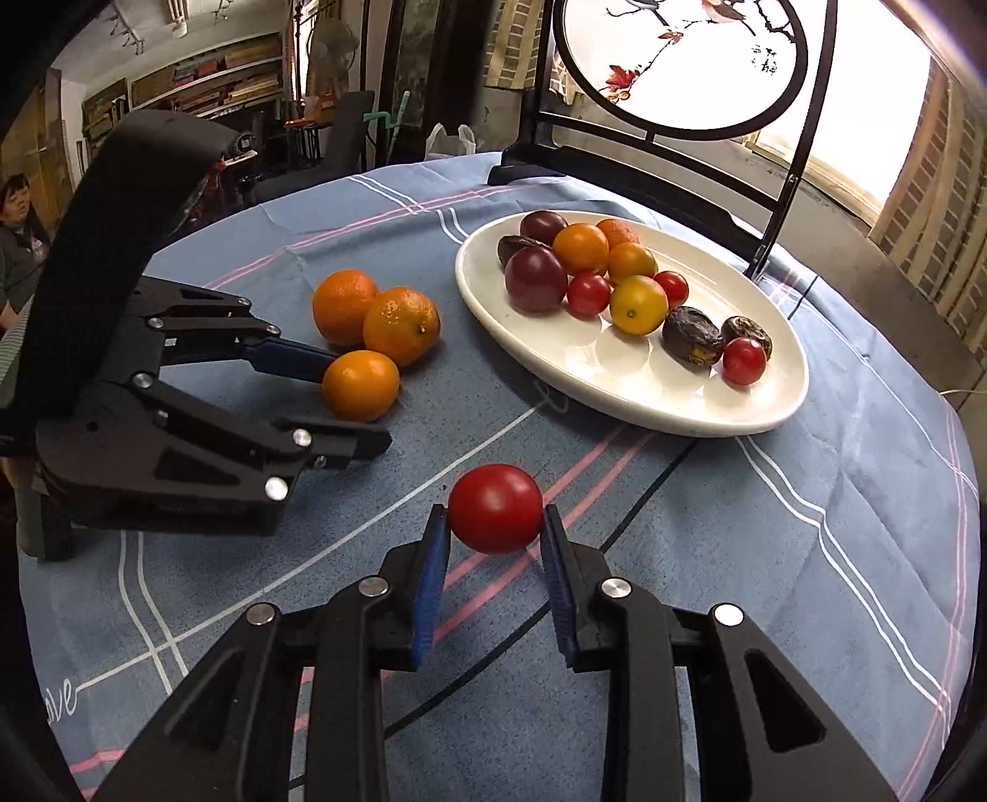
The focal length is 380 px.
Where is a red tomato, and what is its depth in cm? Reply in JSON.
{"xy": [495, 505], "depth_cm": 10.9}
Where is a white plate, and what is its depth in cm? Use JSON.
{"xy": [625, 377], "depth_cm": 20.6}
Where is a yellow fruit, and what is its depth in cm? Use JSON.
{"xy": [639, 301], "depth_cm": 20.7}
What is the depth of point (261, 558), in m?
0.128
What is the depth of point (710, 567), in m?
0.141
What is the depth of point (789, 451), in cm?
19.1
